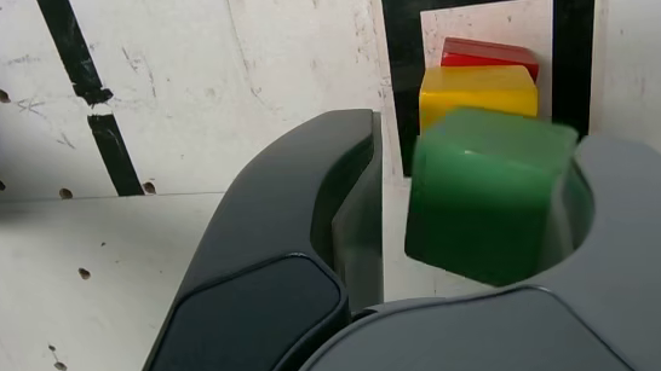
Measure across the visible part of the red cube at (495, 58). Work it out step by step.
Physical size ≈ 3.9 cm
Opposite edges: (444, 50), (538, 65)
Apparent size = √((538 − 444)² + (65 − 50)²) = 95 px
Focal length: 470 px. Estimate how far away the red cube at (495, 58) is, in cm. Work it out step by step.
Depth = focal length × physical size / apparent size = 470 × 3.9 / 95 = 19.3 cm
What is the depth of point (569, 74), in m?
0.22
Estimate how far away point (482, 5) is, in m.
0.21
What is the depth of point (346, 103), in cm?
24.8
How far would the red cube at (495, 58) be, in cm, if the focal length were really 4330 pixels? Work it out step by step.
Depth = focal length × physical size / apparent size = 4330 × 3.9 / 95 = 177.8 cm
